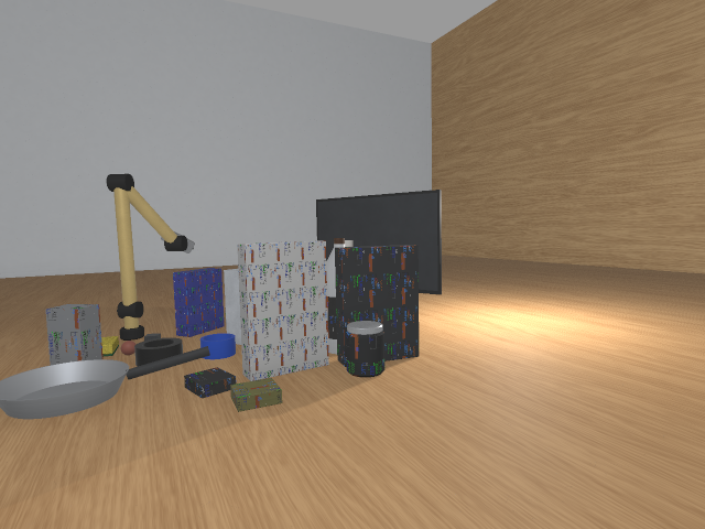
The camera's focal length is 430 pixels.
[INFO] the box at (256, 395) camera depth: 81.4 cm.
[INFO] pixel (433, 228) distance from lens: 135.2 cm.
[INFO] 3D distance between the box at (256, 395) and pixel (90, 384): 42.5 cm.
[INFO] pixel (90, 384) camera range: 95.8 cm.
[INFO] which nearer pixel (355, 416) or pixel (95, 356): Pixel (355, 416).
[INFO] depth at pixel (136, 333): 136.1 cm.
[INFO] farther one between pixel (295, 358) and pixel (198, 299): Pixel (198, 299).
